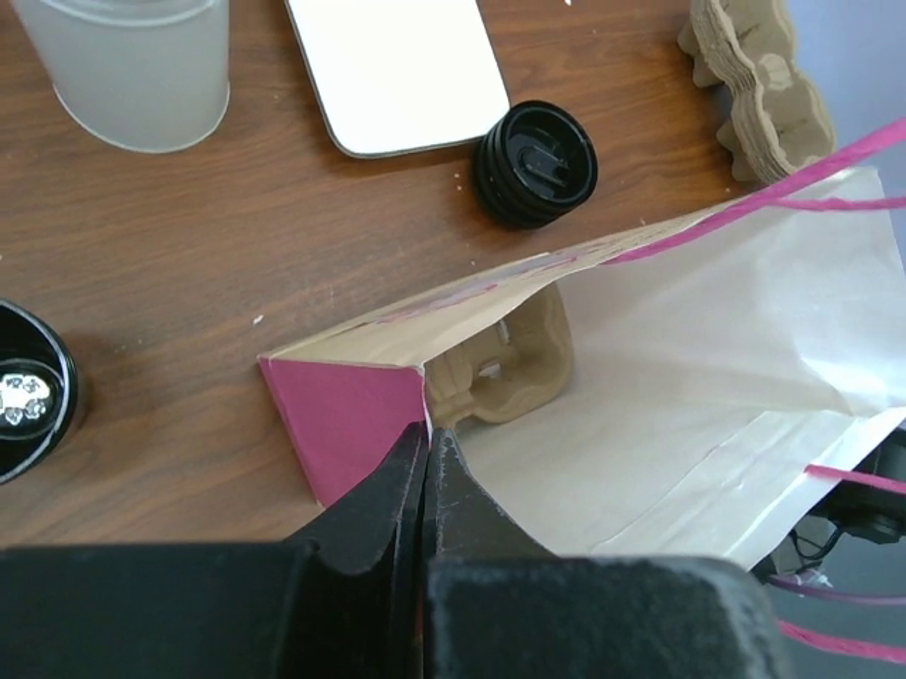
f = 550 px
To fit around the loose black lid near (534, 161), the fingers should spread 10.1 centimetres.
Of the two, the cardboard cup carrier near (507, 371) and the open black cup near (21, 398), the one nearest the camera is the open black cup.
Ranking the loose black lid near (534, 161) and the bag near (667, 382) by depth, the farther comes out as the loose black lid.
